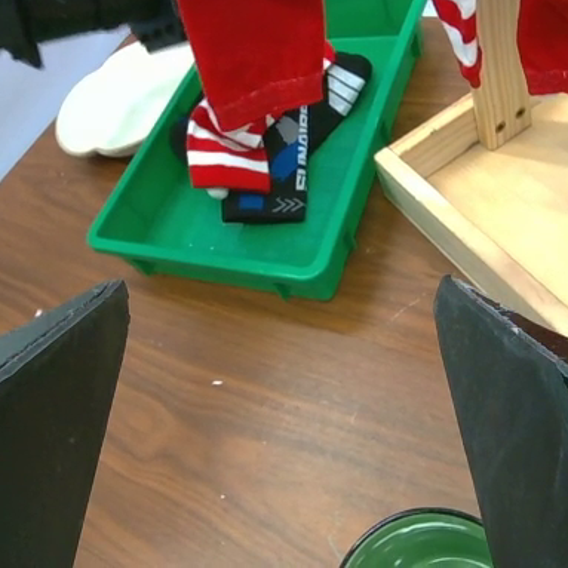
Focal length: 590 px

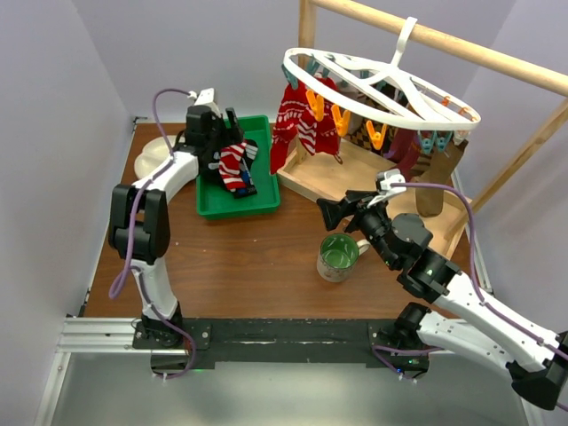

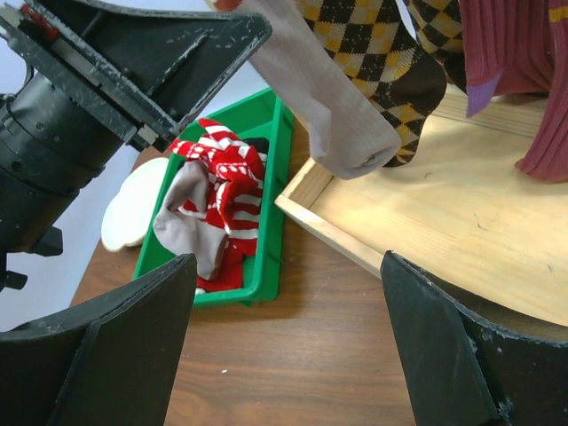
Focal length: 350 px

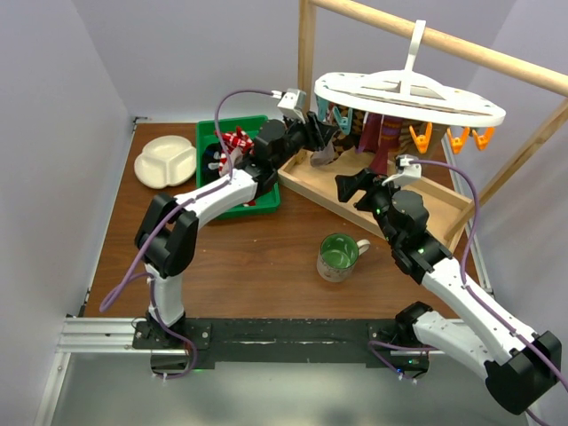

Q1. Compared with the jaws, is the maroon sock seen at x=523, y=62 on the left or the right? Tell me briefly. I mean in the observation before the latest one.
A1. Should be right.

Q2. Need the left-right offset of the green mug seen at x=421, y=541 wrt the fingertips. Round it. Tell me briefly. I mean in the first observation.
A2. It's 7cm right.

